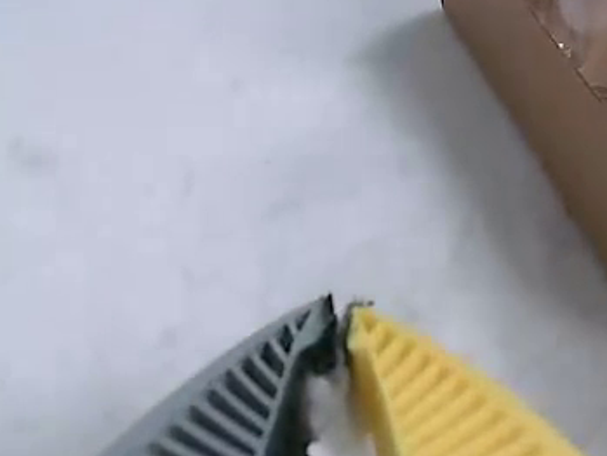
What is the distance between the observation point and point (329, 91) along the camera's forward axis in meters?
0.274

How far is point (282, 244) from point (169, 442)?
0.474 feet

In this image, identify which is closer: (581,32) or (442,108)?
(581,32)

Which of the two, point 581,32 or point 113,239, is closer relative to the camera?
point 581,32

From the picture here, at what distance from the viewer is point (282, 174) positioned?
0.255 m

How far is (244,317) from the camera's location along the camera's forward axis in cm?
22.7

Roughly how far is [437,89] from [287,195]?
66 mm

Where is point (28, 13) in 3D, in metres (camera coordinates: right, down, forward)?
(-0.108, -0.085, 0.318)

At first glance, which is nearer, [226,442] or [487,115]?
[226,442]

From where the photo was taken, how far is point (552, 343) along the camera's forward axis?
0.210m

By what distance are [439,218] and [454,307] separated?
0.030 m

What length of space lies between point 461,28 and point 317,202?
0.088 m

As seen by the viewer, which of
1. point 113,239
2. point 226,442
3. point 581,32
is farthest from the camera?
point 113,239

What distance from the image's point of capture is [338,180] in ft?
0.824

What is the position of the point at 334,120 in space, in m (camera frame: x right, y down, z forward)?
(0.010, -0.036, 0.266)

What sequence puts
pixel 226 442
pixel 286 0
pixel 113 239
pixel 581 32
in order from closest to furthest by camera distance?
pixel 226 442
pixel 581 32
pixel 113 239
pixel 286 0

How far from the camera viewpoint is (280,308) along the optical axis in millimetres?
227

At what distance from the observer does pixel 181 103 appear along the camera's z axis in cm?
27.9

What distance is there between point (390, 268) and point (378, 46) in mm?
96

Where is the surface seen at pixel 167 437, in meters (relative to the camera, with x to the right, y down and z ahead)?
(-0.016, 0.024, 0.098)

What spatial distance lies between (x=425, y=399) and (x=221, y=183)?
0.158 m

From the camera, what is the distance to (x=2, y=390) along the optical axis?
0.225 meters

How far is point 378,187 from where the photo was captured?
0.247 m
